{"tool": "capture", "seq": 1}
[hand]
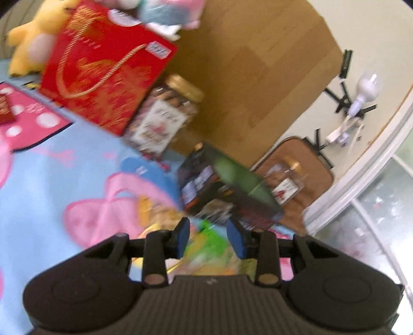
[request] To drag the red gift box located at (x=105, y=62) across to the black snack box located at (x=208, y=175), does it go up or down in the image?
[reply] Down
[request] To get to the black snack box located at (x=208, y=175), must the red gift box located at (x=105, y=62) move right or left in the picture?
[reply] Right
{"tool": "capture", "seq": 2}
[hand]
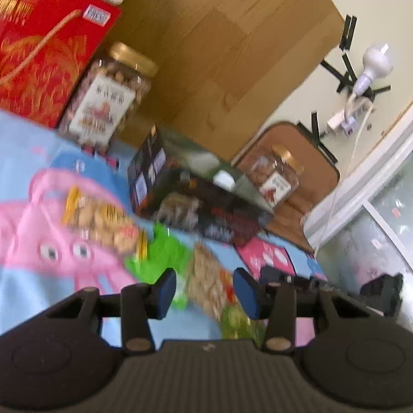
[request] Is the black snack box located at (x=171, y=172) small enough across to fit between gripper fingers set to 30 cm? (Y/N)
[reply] Y
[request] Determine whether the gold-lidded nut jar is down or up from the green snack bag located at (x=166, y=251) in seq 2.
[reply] Up
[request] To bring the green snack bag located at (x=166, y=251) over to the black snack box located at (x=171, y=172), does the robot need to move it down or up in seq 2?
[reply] Up
